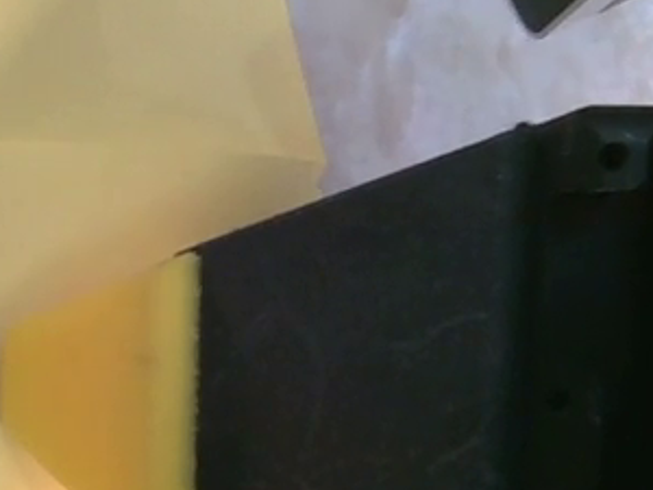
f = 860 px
From the lens, the surface at <103, 458> is about 95 mm away.
From the lens, the surface at <392, 136> is about 202 mm away.
From the lens, the paper located at <51, 29> is about 133 mm away.
From the lens, the surface at <497, 417> is about 81 mm away.
